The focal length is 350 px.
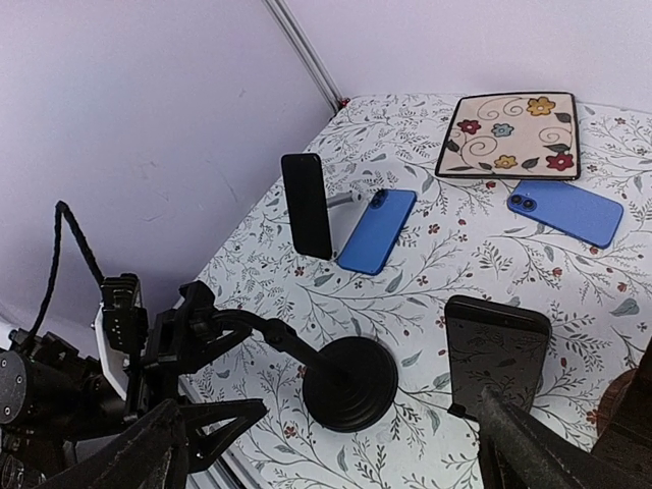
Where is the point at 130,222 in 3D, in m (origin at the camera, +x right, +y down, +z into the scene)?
(-0.387, -0.040, 0.610)

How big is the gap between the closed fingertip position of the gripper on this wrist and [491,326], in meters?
0.140

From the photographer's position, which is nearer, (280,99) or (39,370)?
(39,370)

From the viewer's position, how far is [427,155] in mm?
542

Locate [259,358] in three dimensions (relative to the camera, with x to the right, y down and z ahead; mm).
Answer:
(-94, 159, 454)

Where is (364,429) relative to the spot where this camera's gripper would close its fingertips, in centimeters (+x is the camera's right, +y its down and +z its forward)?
(3.7, 14.2, 23.2)

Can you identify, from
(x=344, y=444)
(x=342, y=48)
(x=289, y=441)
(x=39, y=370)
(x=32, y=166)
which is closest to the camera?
(x=39, y=370)

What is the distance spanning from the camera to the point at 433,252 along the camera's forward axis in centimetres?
42.4

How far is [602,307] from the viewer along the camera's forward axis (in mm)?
270

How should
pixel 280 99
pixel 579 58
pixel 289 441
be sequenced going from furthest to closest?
pixel 280 99 > pixel 579 58 > pixel 289 441

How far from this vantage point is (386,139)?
2.055 feet

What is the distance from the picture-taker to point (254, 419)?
223mm

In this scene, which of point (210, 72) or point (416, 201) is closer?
point (416, 201)

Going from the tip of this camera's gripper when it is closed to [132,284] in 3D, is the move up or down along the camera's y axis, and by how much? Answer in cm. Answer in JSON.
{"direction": "up", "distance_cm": 2.3}

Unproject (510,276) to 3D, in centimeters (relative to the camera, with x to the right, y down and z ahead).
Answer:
(20.4, 3.8, 34.9)

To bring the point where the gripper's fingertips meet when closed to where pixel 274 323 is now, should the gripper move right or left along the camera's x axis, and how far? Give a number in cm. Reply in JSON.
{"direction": "left", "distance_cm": 4.4}

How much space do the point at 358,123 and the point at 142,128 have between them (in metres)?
0.445

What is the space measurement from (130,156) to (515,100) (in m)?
0.704

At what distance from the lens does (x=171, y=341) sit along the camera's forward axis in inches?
10.50

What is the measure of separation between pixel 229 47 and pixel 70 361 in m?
0.654

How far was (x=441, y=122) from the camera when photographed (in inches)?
22.73

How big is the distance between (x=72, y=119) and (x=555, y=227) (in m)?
0.765

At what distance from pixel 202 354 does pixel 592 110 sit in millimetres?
631

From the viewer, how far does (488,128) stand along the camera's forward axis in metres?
0.494

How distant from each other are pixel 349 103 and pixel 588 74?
54.4 cm

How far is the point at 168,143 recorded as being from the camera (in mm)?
621
